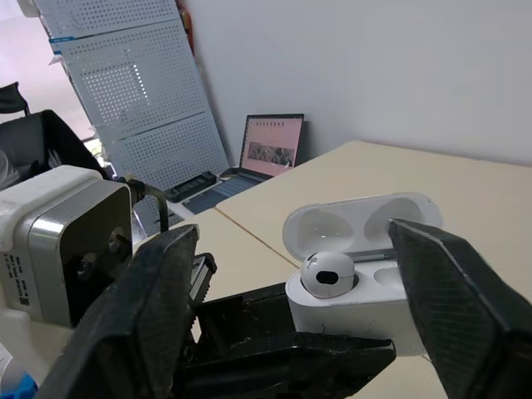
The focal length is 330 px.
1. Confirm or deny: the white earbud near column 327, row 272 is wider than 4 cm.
No
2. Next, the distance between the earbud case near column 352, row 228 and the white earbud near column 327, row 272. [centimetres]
2 cm
